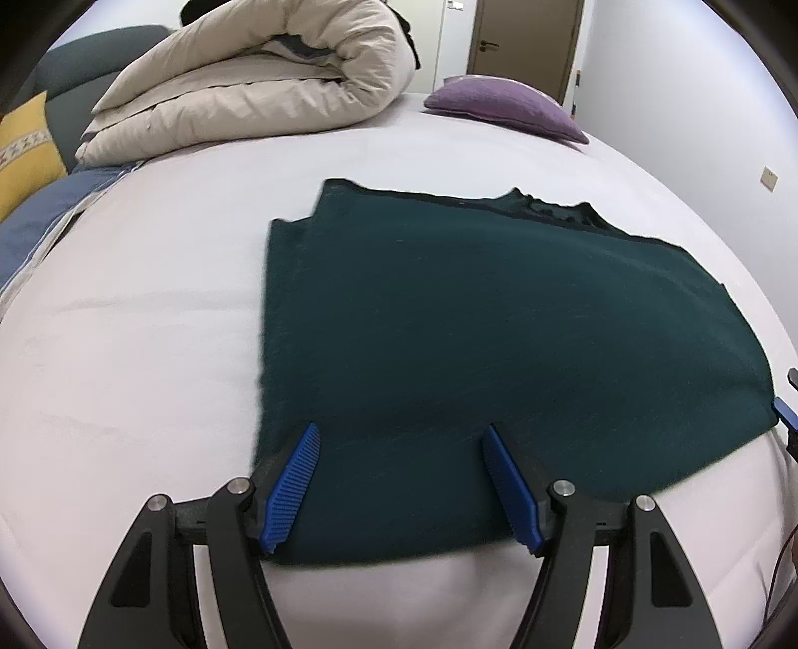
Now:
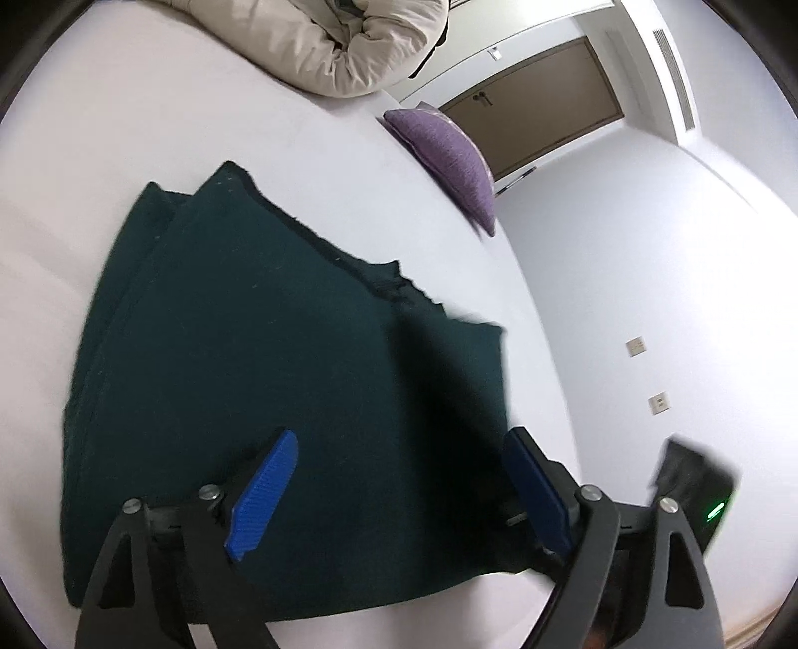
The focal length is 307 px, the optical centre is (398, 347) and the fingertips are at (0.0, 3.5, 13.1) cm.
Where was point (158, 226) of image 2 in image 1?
[295, 240]
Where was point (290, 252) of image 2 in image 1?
[416, 211]
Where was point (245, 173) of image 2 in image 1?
[345, 180]
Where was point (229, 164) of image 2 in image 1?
[329, 181]
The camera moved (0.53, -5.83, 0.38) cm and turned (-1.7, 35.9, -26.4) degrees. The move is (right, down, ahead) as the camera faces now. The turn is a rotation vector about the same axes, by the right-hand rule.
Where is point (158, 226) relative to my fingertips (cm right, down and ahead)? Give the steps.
Match in image 1: (295, 240)
Lens distortion: too large to triangulate
Depth by eye ≈ 11.9 cm
Right of the camera ≈ -13.0 cm
Down from the camera ≈ -6.5 cm
Offset = (right, down, depth) − fingertips = (-13.0, -6.5, 11.9) − (0.0, 3.5, 13.1) = (-13.0, -10.0, -1.2) cm
Would the fingertips close on that exact spot? no
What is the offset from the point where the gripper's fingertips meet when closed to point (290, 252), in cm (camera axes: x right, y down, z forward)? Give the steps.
Match in image 1: (416, 211)
Lens distortion: small
With the camera's turn undone = (416, 211) rotated by (1.7, -35.9, 26.4) degrees = (285, 162)
Disparity in y = 162 − 252 = -90 px
Pixels from centre = 162 − 347 = -185 px
Depth = (focal length × move down − pixels from centre × move ahead) / disparity = (307 × (-5.83) − (-185) × 0.38) / (-90) = (-1789.81 − (-70.3)) / (-90) = -1719.51 / (-90) = 19.1 cm
Right of the camera ≈ -7.3 cm
Down from the camera ≈ -6.4 cm
Offset = (right, down, depth) − fingertips = (-7.3, -6.4, 19.1) − (0.0, 3.5, 13.1) = (-7.3, -9.9, 6.0) cm
Would the fingertips close on that exact spot? no
